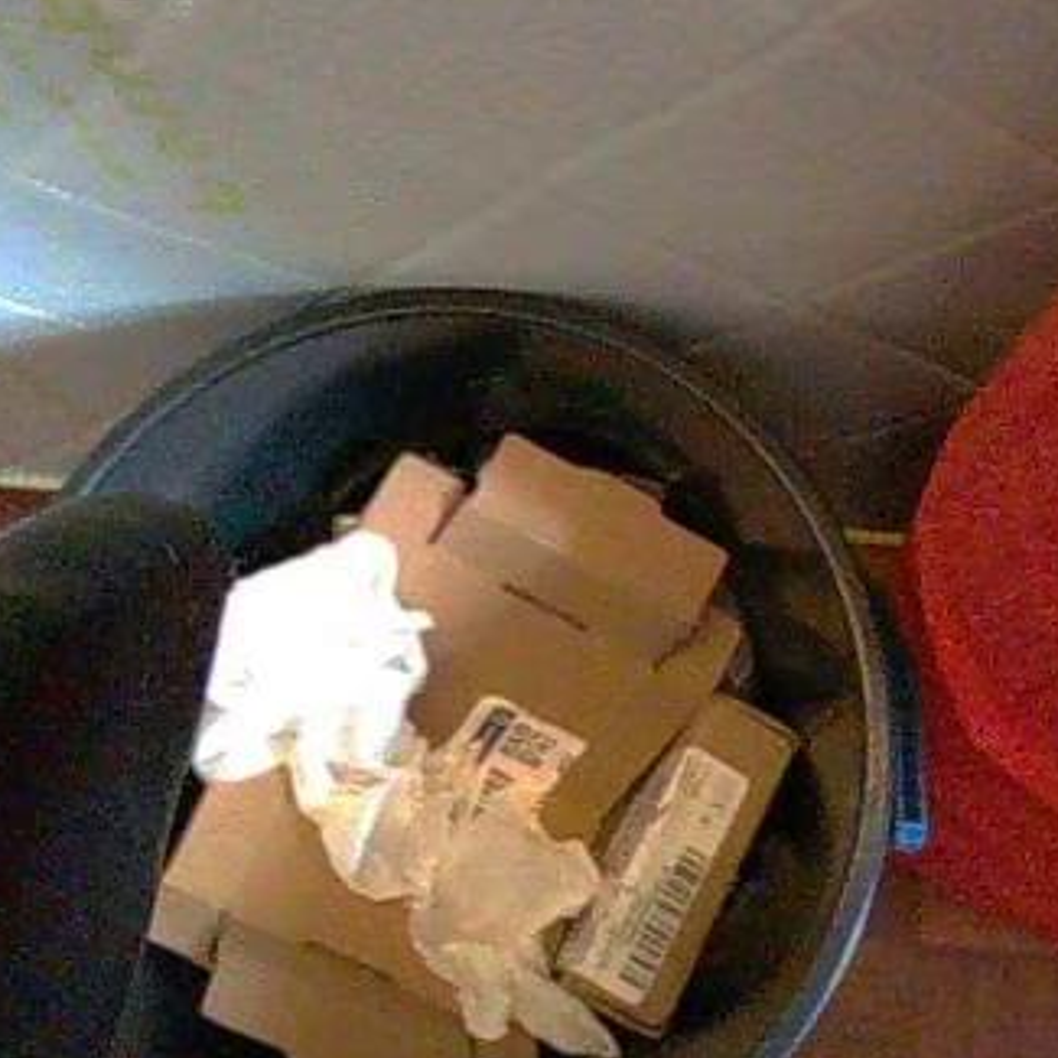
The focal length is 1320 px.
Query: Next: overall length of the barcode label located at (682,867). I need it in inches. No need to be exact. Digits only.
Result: 4
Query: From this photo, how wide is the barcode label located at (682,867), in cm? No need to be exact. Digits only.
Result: 4
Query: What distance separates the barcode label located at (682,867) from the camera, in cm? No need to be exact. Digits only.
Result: 51
